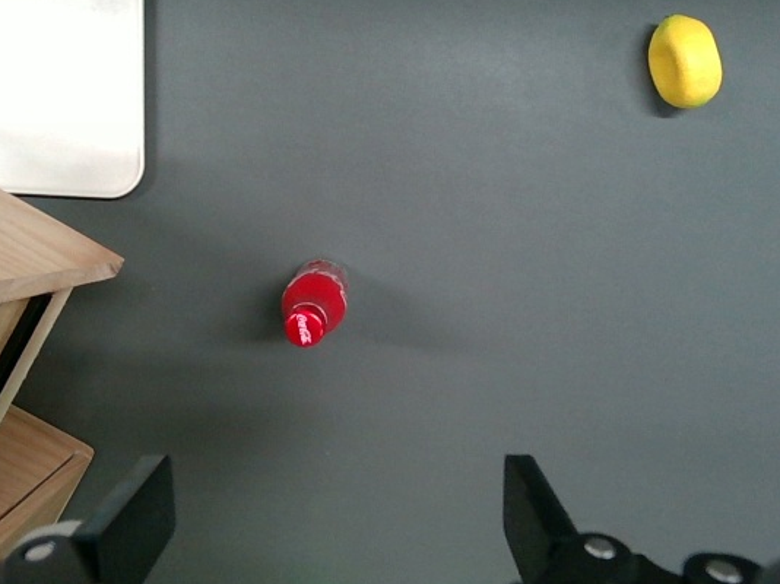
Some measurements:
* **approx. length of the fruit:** 8.9 centimetres
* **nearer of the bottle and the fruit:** the bottle
